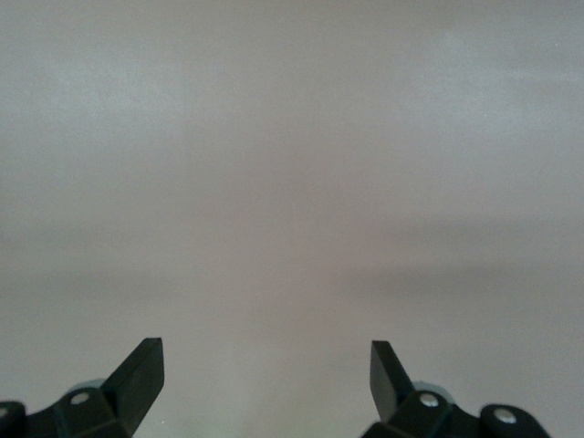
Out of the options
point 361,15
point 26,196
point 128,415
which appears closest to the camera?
point 128,415

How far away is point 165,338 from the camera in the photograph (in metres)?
0.554

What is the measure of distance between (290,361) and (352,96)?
0.414 metres

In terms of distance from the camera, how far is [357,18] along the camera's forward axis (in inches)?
18.49

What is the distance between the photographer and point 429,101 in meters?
0.490

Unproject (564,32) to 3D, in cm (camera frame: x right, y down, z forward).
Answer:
(36.5, -25.4, 47.4)

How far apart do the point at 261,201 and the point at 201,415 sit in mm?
374

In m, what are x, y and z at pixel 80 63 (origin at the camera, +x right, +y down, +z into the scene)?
(-0.292, -0.215, 0.478)

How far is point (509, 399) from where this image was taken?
574 mm

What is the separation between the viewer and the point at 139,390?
0.126 metres

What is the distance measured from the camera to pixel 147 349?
13.7cm

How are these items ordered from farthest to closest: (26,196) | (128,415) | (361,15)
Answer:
1. (26,196)
2. (361,15)
3. (128,415)

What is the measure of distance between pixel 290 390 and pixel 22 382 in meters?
0.435

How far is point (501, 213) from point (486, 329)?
0.185 meters

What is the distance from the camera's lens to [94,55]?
476 millimetres

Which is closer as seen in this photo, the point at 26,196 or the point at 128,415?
the point at 128,415

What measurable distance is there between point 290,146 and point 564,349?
1.757ft

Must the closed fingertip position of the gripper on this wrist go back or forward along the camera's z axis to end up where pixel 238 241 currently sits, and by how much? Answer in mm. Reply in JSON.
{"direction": "forward", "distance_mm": 361}

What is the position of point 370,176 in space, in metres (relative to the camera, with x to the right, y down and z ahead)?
(0.109, -0.063, 0.509)

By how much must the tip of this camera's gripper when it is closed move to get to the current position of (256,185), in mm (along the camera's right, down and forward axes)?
(-43, -110, 346)

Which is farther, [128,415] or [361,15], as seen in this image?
[361,15]

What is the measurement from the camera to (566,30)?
0.473 meters

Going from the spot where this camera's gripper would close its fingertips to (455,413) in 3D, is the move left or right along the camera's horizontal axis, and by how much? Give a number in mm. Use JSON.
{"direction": "right", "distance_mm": 58}

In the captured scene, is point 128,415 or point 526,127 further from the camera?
point 526,127

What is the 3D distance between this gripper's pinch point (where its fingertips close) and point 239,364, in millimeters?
441

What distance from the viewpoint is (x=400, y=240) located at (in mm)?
526

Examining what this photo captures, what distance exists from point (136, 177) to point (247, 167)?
16.1 cm
